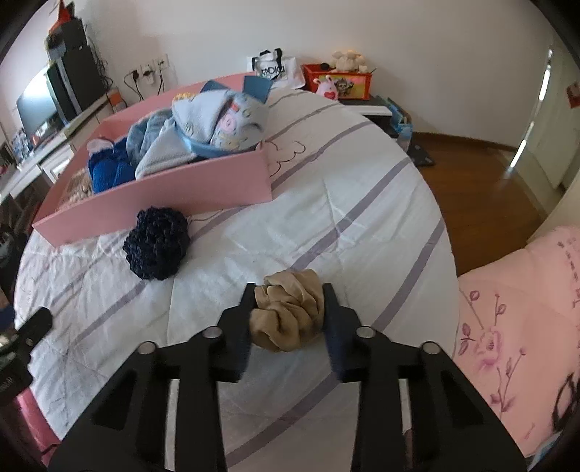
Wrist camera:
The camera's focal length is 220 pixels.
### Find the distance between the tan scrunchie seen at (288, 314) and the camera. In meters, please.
0.088 meters

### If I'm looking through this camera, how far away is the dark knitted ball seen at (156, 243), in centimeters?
11.4 centimeters

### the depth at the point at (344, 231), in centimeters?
12.7 centimeters

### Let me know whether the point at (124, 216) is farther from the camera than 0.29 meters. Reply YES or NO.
NO

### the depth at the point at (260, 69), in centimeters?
78.9 centimeters

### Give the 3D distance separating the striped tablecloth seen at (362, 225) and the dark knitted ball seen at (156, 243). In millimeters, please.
122 millimeters

